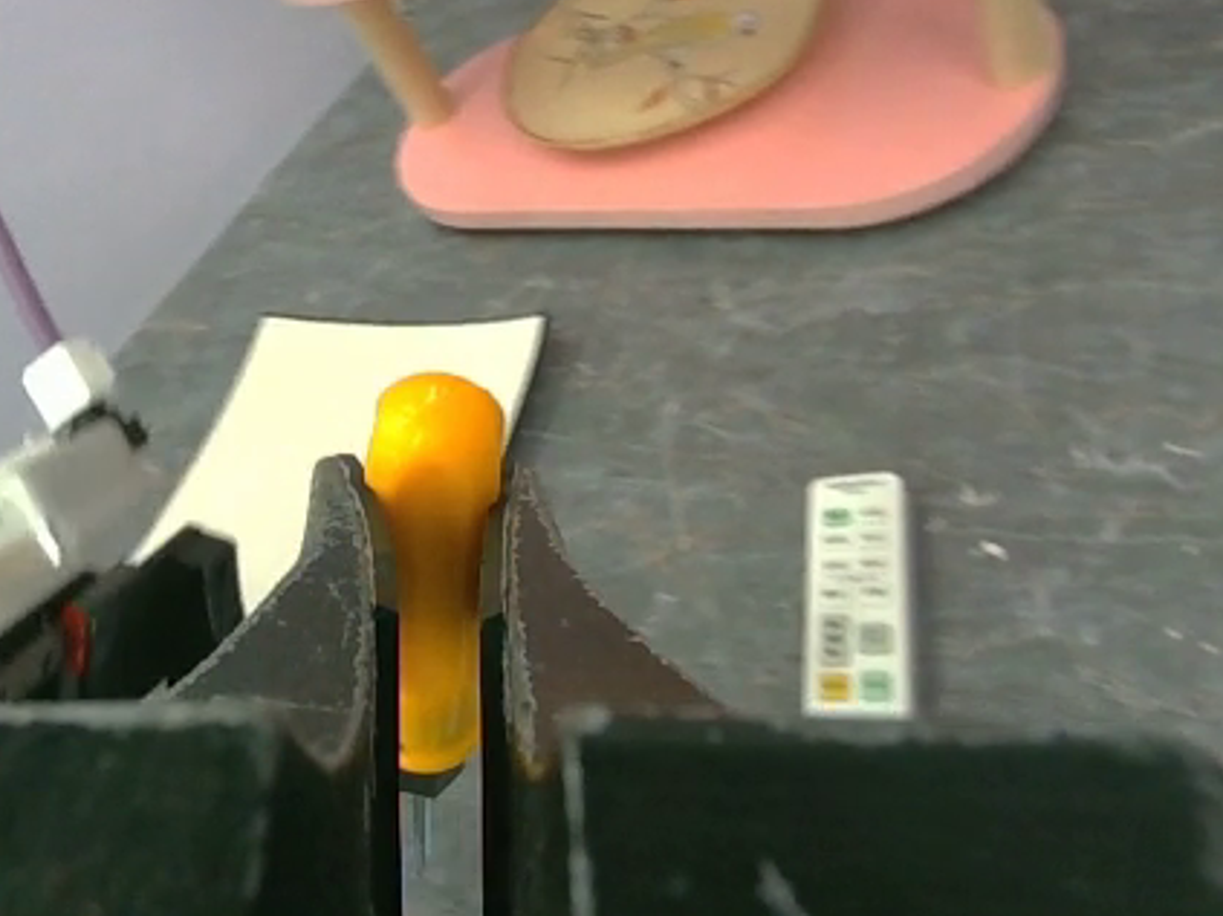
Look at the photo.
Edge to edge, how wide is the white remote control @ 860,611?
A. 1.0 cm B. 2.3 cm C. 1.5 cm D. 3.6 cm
D. 3.6 cm
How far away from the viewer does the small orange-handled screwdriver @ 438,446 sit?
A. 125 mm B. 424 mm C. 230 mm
A. 125 mm
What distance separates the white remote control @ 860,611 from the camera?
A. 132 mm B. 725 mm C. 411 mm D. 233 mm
C. 411 mm
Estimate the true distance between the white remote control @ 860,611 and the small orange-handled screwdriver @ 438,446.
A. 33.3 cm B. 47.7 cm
A. 33.3 cm
